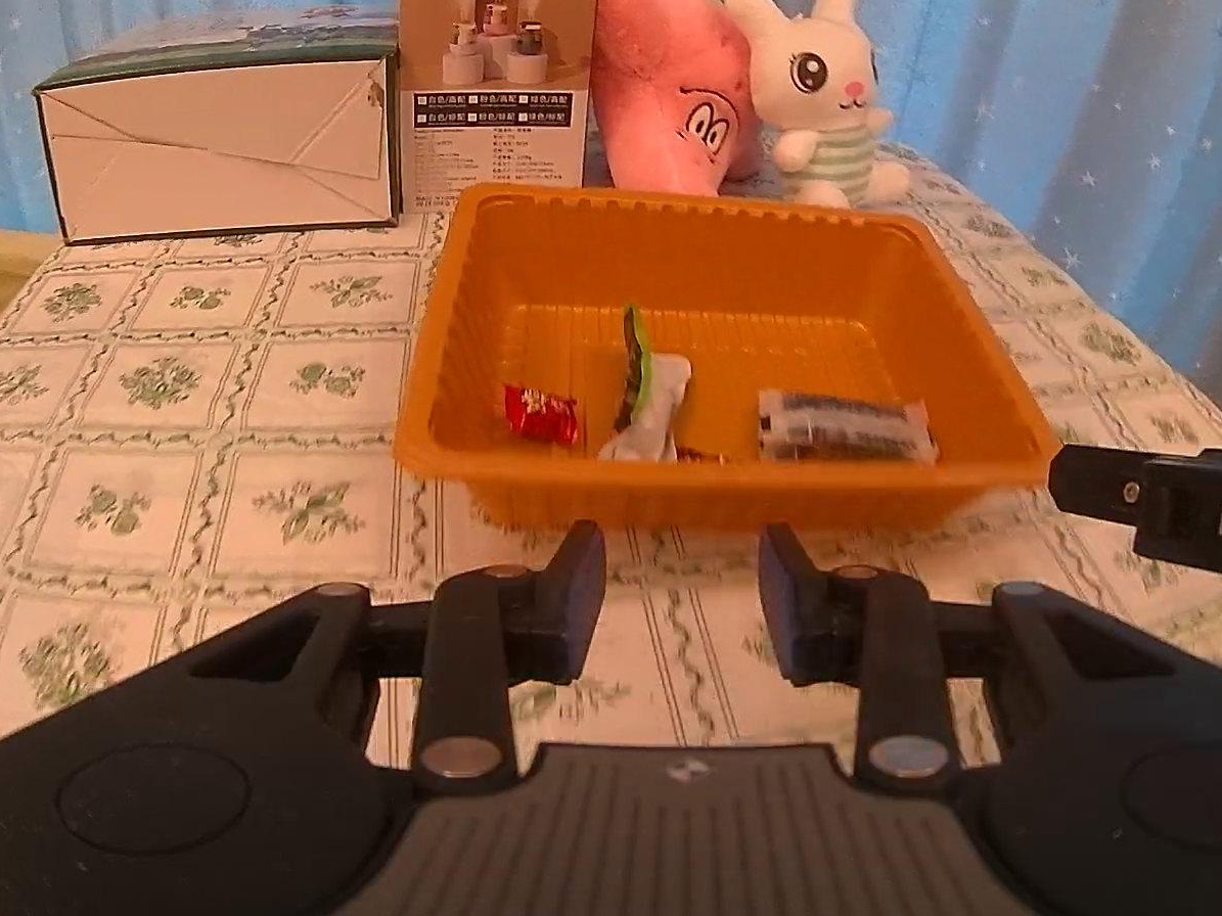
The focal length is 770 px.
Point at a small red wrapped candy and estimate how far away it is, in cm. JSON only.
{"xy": [543, 415], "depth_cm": 34.3}
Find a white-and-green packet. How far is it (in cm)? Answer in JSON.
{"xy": [648, 402], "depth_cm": 35.2}
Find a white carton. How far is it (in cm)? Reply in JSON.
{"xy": [218, 152], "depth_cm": 43.9}
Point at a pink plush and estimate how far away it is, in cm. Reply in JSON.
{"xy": [670, 91], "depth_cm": 53.7}
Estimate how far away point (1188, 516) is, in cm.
13.0
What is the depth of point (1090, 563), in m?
0.335
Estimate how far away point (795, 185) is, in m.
0.563
